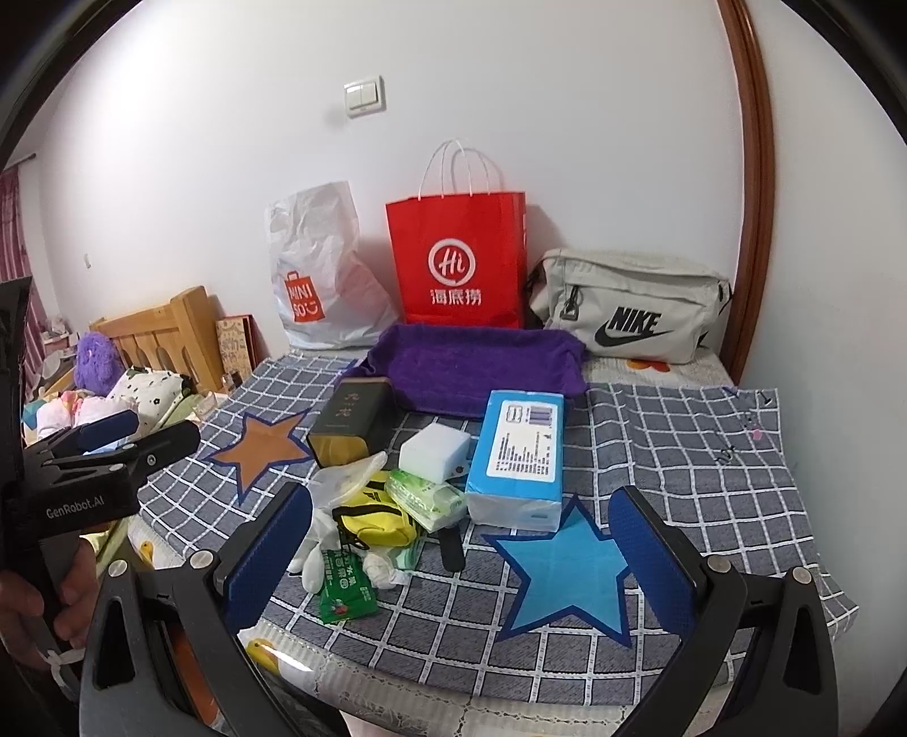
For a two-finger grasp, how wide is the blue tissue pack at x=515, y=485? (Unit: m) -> Looks like 0.087 metres.
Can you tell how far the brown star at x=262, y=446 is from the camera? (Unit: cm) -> Estimated at 44.7 centimetres.
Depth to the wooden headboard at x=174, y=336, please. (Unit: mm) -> I'd estimate 910 millimetres.
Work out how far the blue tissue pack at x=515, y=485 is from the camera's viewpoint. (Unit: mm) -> Its depth is about 305 millimetres.
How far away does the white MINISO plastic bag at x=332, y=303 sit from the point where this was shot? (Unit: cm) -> Approximately 58.8 centimetres.
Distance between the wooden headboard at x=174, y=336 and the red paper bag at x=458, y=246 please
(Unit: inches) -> Straight line: 41.6 inches.
